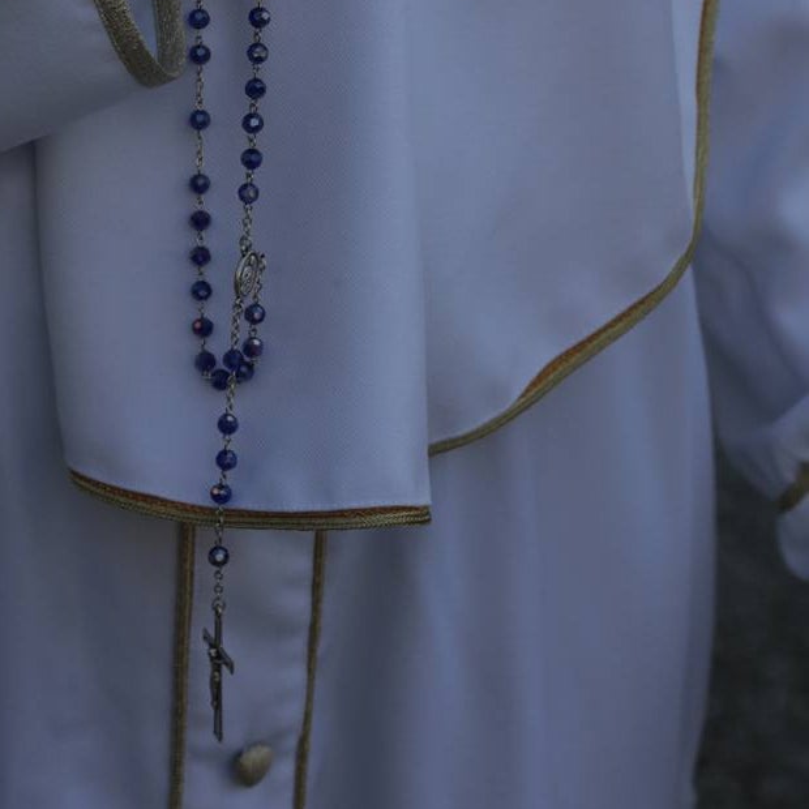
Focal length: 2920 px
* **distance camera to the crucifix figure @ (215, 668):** 97.4 centimetres
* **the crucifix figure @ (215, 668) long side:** 4.4 centimetres
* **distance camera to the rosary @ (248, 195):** 93.9 centimetres
